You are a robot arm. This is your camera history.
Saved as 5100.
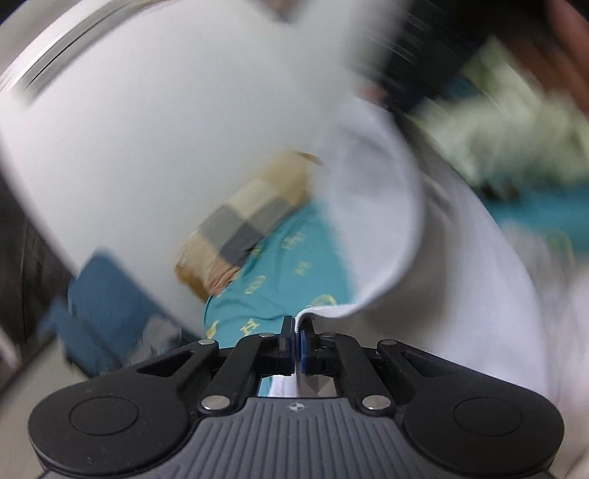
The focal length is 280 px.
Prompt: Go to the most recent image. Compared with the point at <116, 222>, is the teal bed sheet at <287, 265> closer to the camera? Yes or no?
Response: Yes

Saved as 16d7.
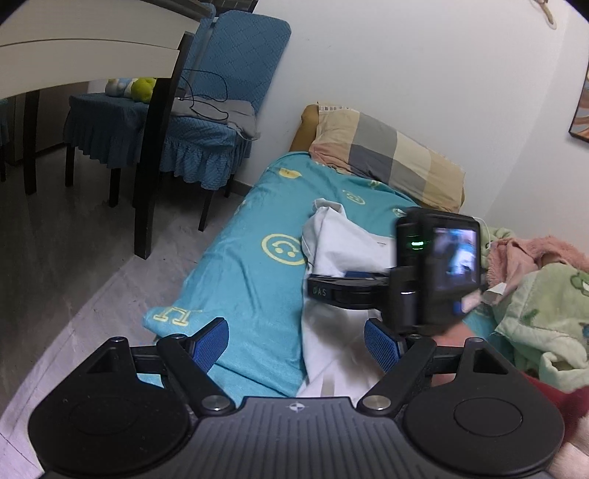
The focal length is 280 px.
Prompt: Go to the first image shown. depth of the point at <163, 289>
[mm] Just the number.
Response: 1263

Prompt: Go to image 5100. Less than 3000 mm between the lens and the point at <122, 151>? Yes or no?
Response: Yes

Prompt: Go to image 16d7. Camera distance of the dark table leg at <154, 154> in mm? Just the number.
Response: 636

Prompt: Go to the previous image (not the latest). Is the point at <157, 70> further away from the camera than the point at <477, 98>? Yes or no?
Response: Yes

